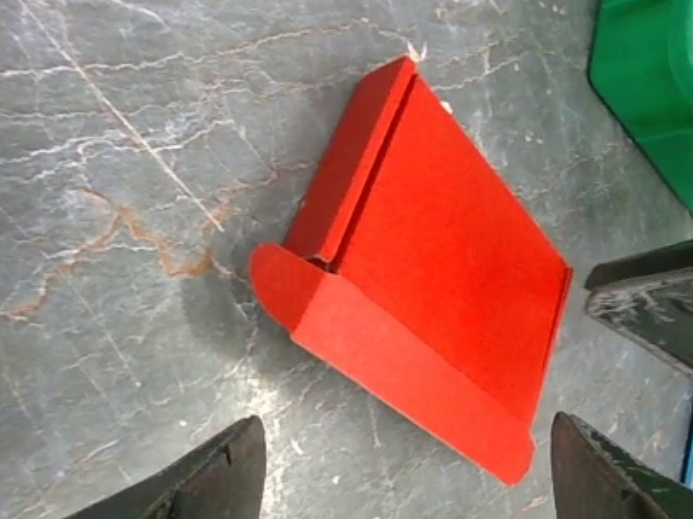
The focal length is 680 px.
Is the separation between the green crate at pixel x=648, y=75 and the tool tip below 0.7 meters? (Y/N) Y.
